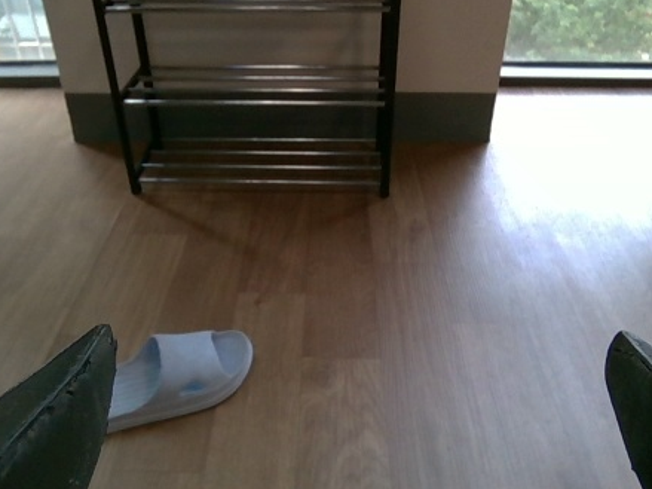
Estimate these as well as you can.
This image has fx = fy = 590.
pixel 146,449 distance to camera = 67 centimetres
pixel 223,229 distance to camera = 101 centimetres
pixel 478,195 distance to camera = 111 centimetres
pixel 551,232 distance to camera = 101 centimetres
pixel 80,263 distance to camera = 92 centimetres
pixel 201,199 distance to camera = 109 centimetres
